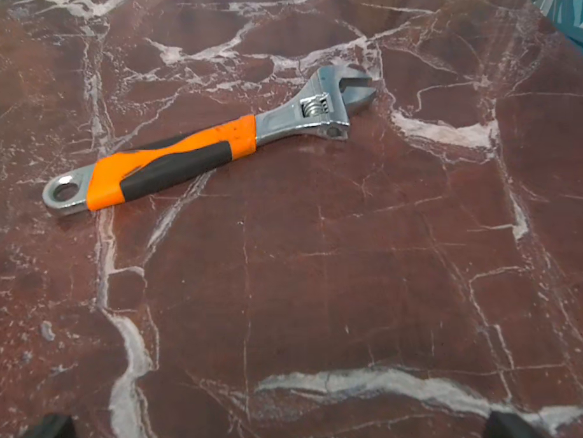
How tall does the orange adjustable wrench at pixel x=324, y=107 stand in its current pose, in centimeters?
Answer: 1.5 centimetres.
